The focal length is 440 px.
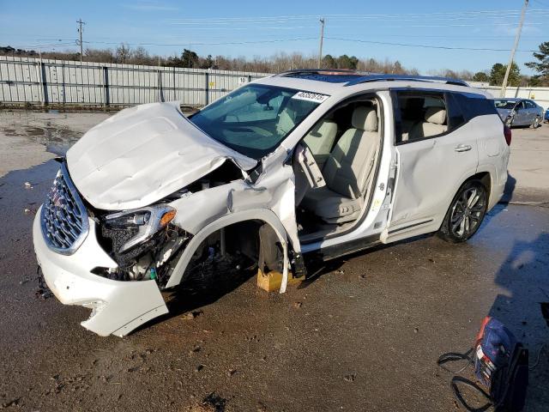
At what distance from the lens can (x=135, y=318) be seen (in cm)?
288

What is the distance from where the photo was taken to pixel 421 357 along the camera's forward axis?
3.28 m

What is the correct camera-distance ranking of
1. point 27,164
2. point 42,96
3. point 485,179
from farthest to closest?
1. point 42,96
2. point 27,164
3. point 485,179

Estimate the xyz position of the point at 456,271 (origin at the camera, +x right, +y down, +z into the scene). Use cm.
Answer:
(203, 73, 485)

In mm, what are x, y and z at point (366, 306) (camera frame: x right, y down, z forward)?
(840, 918, 3973)

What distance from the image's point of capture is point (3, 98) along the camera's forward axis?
19.4m

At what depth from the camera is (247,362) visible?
3088mm

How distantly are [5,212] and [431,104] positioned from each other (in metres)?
5.40

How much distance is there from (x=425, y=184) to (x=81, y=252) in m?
3.35

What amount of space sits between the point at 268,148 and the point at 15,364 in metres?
2.34

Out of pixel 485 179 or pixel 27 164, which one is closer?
pixel 485 179

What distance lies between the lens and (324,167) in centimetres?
485

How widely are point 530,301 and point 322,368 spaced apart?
2.41 m

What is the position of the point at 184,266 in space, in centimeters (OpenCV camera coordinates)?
(-61, 40, 292)

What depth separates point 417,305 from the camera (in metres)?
4.07

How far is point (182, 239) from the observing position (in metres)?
2.87

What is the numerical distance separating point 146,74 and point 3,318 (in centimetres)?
2137

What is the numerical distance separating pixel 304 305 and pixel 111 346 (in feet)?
5.34

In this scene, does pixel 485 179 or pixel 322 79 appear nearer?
pixel 322 79

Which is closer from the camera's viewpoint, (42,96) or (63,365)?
(63,365)

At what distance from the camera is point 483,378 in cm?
293

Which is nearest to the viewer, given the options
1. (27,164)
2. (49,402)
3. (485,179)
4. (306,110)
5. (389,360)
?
(49,402)

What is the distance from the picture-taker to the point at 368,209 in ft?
13.7
